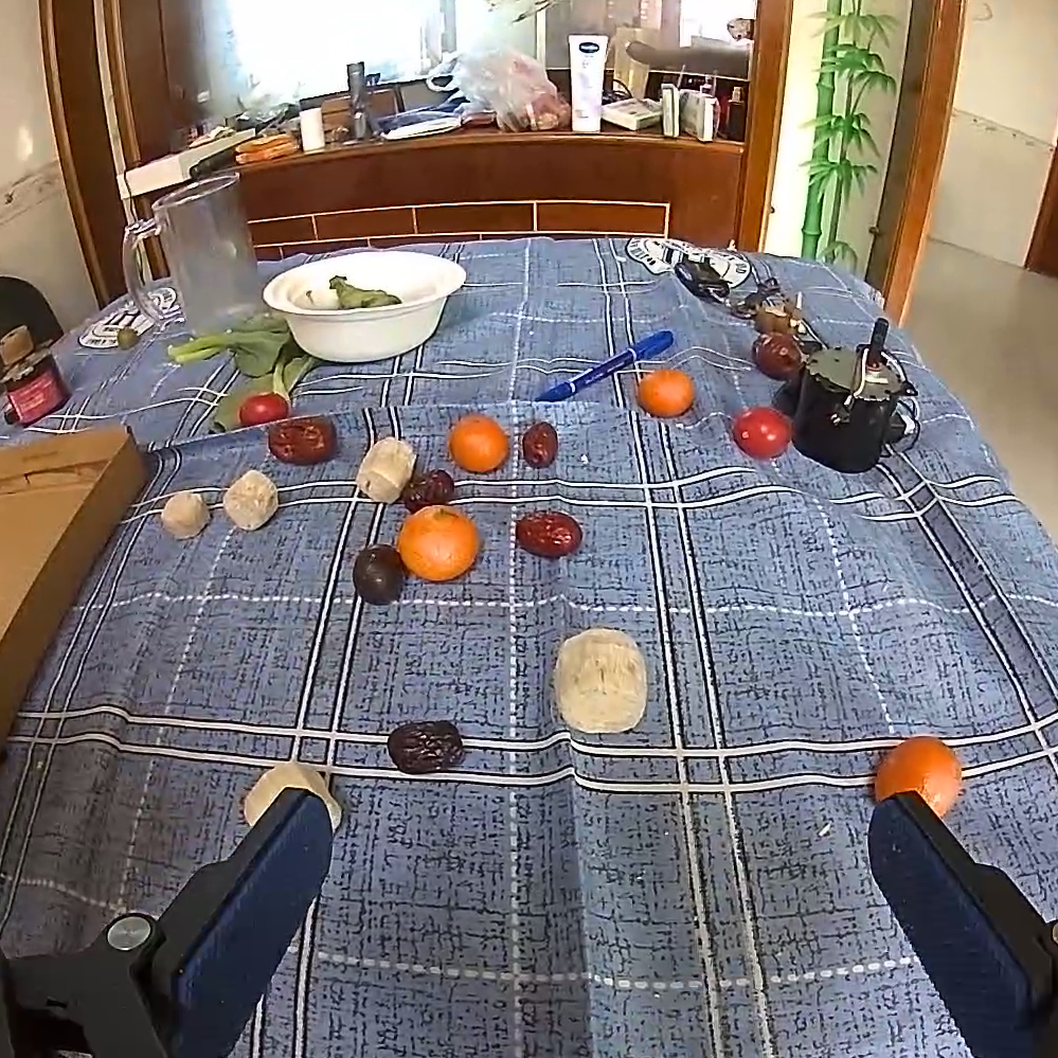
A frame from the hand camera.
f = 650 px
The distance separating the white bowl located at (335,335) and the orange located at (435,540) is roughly 0.22m.
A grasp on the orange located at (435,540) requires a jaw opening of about 0.04m.
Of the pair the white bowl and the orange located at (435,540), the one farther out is the white bowl.
